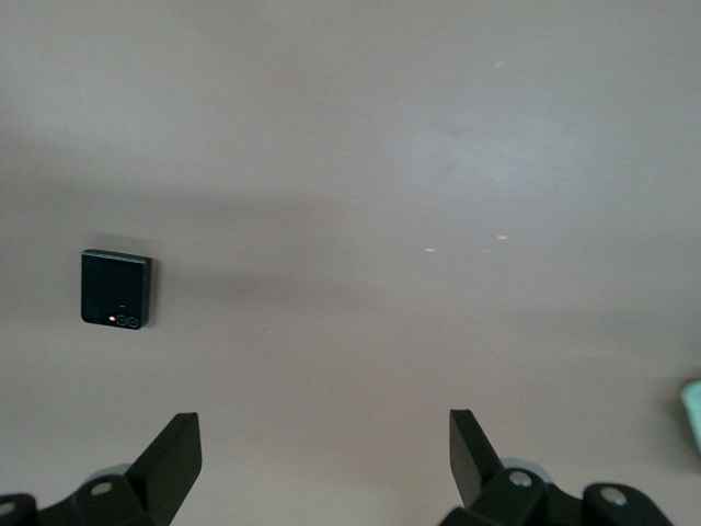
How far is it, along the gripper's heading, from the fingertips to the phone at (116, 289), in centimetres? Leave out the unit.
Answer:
30.6
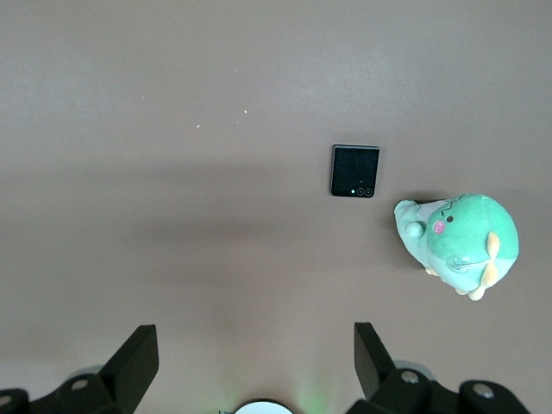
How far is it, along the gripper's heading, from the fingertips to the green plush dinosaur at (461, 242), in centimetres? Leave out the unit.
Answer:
23.0
